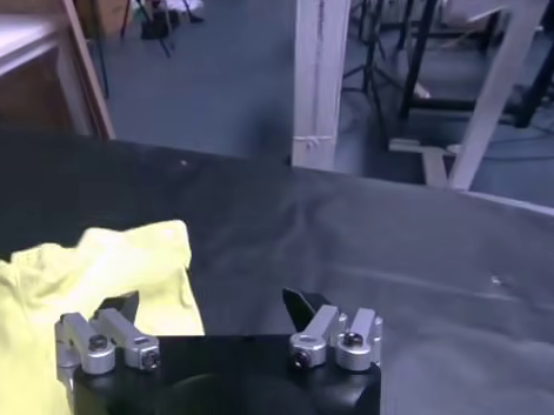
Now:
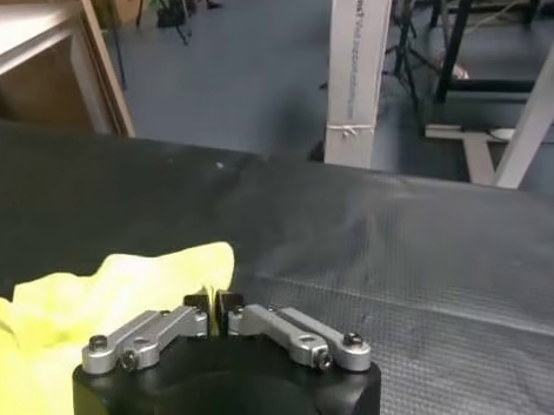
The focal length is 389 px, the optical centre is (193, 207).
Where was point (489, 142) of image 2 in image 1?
[445, 156]
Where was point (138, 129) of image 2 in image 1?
[118, 133]
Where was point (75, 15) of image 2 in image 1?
[62, 28]
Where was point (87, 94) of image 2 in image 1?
[71, 101]
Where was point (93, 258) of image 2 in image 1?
[75, 233]
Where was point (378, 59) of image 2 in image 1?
[336, 77]
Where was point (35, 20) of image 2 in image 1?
[23, 30]
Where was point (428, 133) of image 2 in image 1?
[392, 146]
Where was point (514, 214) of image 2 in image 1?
[404, 201]
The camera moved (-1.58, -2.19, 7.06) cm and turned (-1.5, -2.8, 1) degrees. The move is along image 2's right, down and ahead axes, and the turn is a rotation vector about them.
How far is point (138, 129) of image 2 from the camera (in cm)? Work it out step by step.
In image 1: (118, 133)
Lens distortion: small
Corrected for the turn = (118, 133) rotated by (1.5, 2.8, -1) degrees = (136, 124)
Disparity in y = 124 - 129 = -5 px, too small to triangulate
Depth ≈ 208.4 cm
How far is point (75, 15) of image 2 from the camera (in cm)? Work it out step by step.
In image 1: (62, 28)
Lens distortion: small
Corrected for the turn = (62, 28) rotated by (1.5, 2.8, -1) degrees = (78, 21)
Disparity in y = 21 - 15 = 6 px, too small to triangulate
Depth ≈ 101.9 cm
